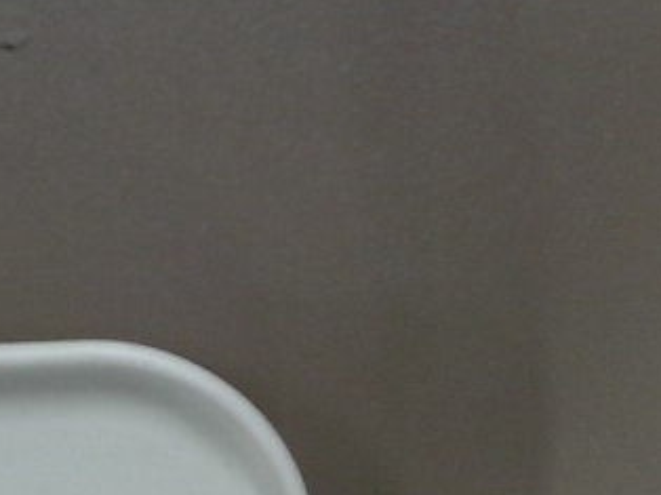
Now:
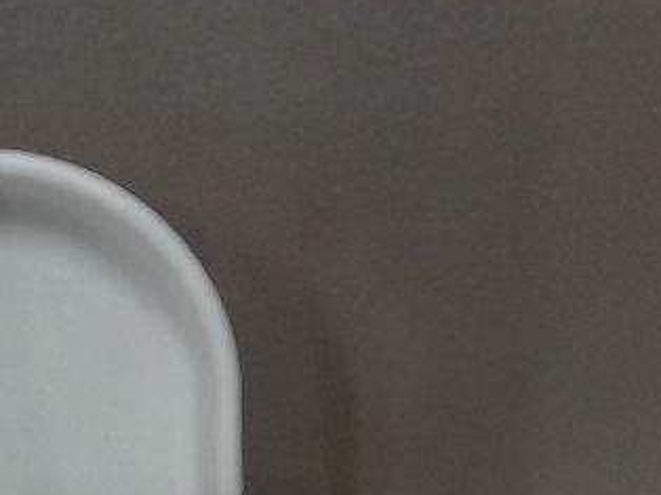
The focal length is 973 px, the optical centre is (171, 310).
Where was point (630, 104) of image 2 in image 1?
[659, 283]
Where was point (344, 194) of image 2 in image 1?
[403, 364]
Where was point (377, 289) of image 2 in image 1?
[434, 447]
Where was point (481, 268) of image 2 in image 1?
[527, 428]
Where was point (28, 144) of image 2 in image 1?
[121, 323]
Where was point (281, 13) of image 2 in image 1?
[346, 208]
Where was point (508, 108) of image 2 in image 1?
[550, 287]
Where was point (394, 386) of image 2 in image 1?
out of view
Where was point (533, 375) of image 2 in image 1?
out of view
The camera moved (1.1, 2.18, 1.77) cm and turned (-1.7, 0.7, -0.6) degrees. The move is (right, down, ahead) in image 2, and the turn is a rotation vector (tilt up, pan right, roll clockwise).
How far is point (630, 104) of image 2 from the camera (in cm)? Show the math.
Same point in image 1: (659, 283)
Lens distortion: small
Without the rotation = (659, 283) rotated by (1.7, -0.7, 0.6) degrees = (645, 259)
Parallax in y = 259 − 104 = 155 px
Pixels from centre = 259 − 310 = -51 px
Depth = (focal length × move down − pixels from centre × move ahead) ÷ parallax = (973 × 2.18 − (-51) × 1.77) ÷ 155 = (2121.14 − (-90.27)) ÷ 155 = 2211.41 ÷ 155 = 14.3 cm
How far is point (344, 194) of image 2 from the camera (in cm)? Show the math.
Same point in image 1: (403, 364)
Lens distortion: small
Without the rotation = (403, 364) rotated by (1.7, -0.7, 0.6) degrees = (390, 337)
Parallax in y = 337 − 194 = 143 px
Pixels from centre = 337 − 310 = 27 px
Depth = (focal length × move down − pixels from centre × move ahead) ÷ parallax = (973 × 2.18 − 27 × 1.77) ÷ 143 = (2121.14 − 47.79) ÷ 143 = 2073.35 ÷ 143 = 14.5 cm
